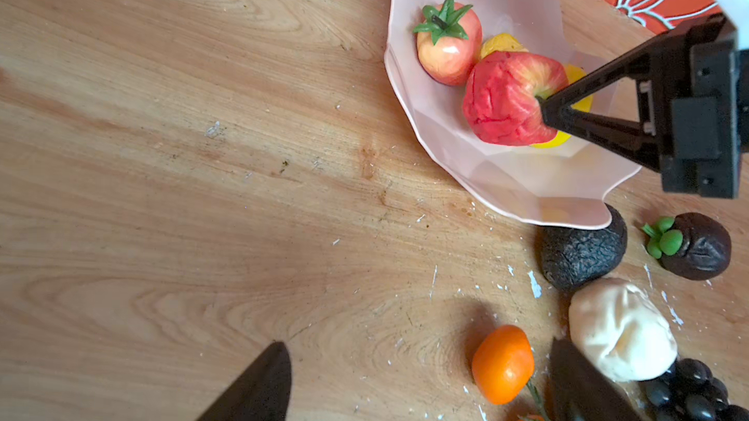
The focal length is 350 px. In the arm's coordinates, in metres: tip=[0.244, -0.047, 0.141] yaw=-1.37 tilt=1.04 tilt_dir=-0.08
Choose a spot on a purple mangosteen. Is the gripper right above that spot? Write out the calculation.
Purple mangosteen: pixel (697, 244)
Spot straight below the gripper: (317, 364)
Gap right in the picture ~ 0.329 m
Gap up in the picture ~ 0.091 m
Picture right, in the arm's axes = (cos(yaw), sin(yaw)) = (cos(-1.37), sin(-1.37)) = (0.199, -0.980)
Picture up, in the arm's axes = (-sin(yaw), cos(yaw)) = (0.980, 0.199)
Move = gap right * picture right + gap up * picture up = 0.329 * (0.199, -0.980) + 0.091 * (0.980, 0.199) = (0.155, -0.304) m
New position = tip + move = (0.244, -0.047) + (0.155, -0.304) = (0.399, -0.351) m
Length of the move = sqrt(0.155**2 + (-0.304)**2) = 0.341 m
Lined up (within 0.02 m)? 0.341 >= 0.02, so no
